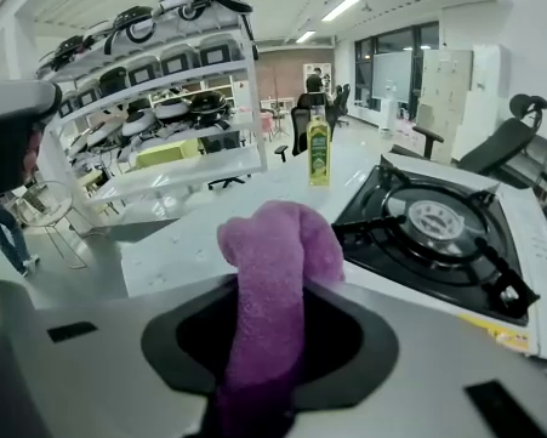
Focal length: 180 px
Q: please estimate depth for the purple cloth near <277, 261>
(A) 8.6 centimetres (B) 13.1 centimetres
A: (A)
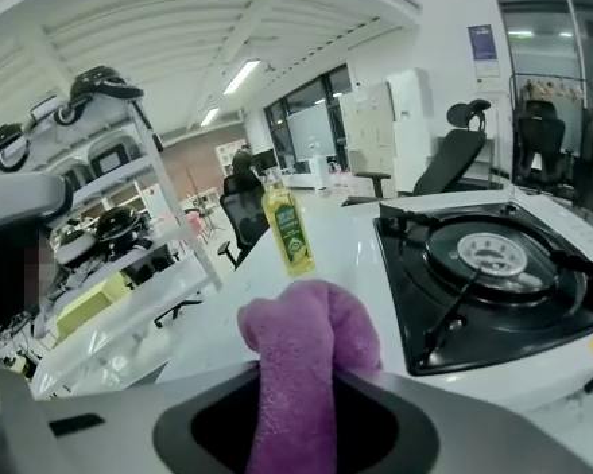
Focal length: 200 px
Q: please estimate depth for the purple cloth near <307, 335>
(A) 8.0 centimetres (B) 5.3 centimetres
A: (A)
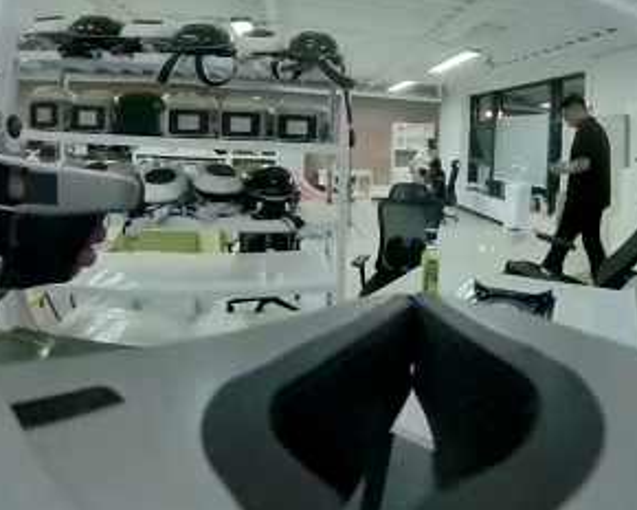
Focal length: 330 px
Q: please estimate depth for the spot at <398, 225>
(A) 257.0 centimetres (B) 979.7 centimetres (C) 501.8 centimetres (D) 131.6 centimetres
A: (A)
